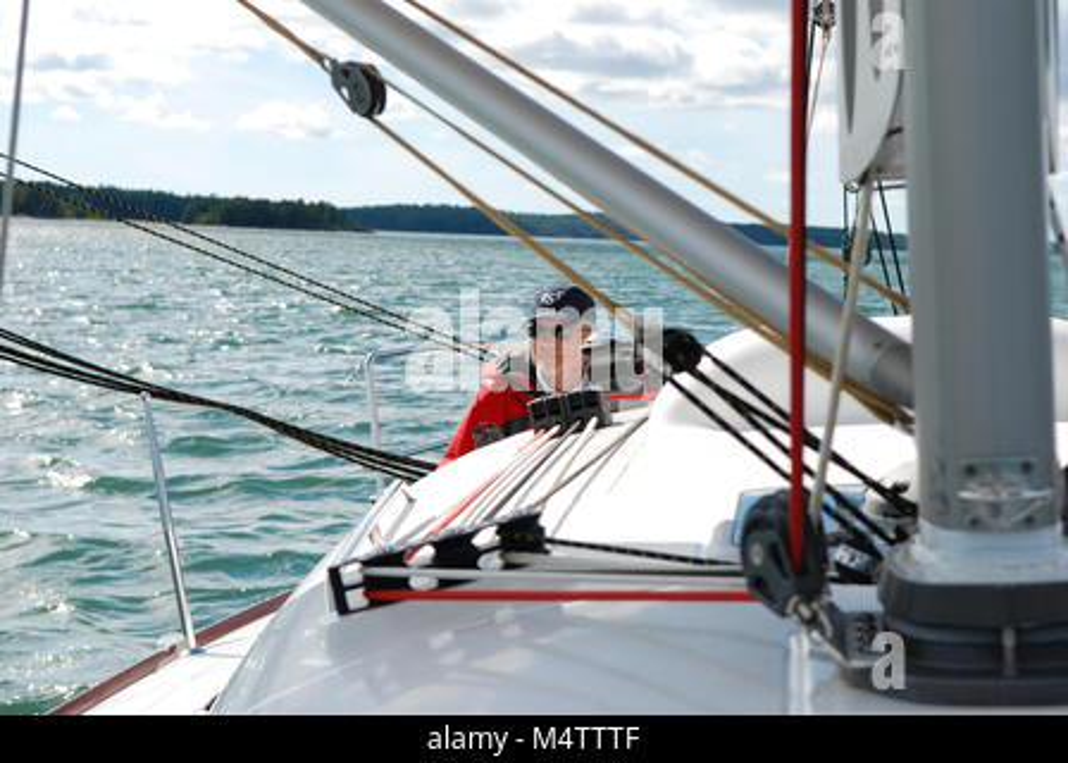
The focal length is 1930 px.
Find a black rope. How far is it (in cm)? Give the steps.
Location: (785, 475)
Edge pixels: (668, 380), (892, 542)
Apparent span = √((892 − 668)² + (542 − 380)²) = 276 px
True span ≈ 50.9 cm
Depth = focal length × true span / apparent span = 1930 × 50.9 / 276 = 355.9 cm
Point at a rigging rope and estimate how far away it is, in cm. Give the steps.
Location: (842, 351)
Edge pixels: (814, 518), (871, 180)
Apparent span = √((871 − 814)² + (518 − 180)²) = 343 px
True span ≈ 57.2 cm
Depth = focal length × true span / apparent span = 1930 × 57.2 / 343 = 321.9 cm
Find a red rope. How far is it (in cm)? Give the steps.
Location: (551, 594)
Edge pixels: (365, 594), (752, 599)
Apparent span = √((752 − 365)² + (599 − 594)²) = 387 px
True span ≈ 72.8 cm
Depth = focal length × true span / apparent span = 1930 × 72.8 / 387 = 363.1 cm
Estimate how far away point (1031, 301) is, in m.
3.090
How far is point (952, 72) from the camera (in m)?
3.072
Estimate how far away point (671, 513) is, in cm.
400.7
